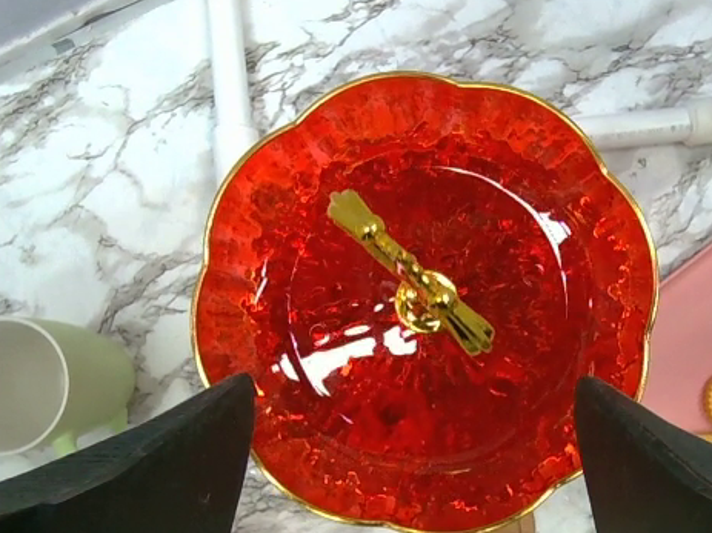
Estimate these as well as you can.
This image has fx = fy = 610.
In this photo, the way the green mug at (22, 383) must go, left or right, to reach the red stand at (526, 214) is right.
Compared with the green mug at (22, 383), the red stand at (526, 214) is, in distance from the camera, closer.
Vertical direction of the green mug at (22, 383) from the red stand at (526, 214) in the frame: down
